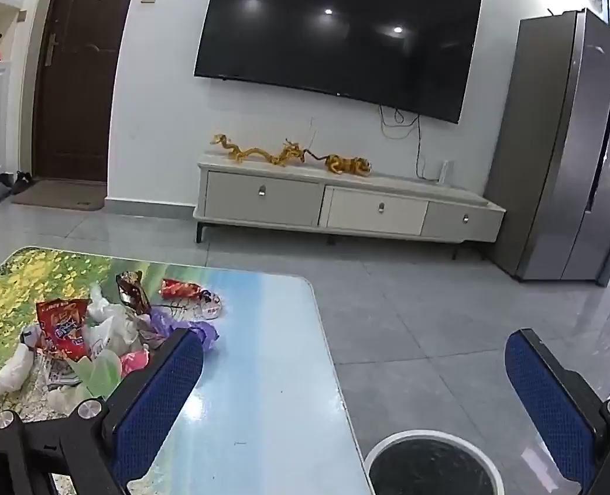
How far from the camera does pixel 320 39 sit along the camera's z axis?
1.659m

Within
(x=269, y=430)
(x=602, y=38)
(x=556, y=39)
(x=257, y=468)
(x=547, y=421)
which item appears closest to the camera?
(x=547, y=421)

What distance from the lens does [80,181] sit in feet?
7.599

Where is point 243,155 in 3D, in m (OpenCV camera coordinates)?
(-0.326, -0.468, 1.803)

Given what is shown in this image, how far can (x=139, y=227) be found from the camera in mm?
1836

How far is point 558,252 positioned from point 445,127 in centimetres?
108.5

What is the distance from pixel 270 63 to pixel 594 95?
6.041ft

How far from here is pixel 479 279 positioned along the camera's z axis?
6.286ft

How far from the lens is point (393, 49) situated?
172.6 cm

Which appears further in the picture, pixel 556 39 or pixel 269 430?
pixel 556 39

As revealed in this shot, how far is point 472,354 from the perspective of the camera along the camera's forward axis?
1.273 m

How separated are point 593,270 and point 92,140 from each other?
149.28 inches

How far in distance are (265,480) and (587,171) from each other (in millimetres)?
2272

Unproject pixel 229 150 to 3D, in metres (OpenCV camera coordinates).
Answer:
(-0.403, -0.499, 1.808)

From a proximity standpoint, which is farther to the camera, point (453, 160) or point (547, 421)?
point (453, 160)

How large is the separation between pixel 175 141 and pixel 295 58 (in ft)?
2.577

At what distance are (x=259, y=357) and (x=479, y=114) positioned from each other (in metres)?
2.194

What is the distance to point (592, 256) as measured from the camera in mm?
1933

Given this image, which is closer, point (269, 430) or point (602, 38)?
point (269, 430)

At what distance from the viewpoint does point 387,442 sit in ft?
1.886

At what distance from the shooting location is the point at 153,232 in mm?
1823

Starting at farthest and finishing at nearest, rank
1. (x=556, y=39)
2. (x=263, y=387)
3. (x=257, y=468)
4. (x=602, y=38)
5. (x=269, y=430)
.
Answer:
(x=556, y=39) > (x=602, y=38) > (x=263, y=387) > (x=269, y=430) > (x=257, y=468)

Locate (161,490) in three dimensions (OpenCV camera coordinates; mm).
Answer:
(-146, 232, 268)
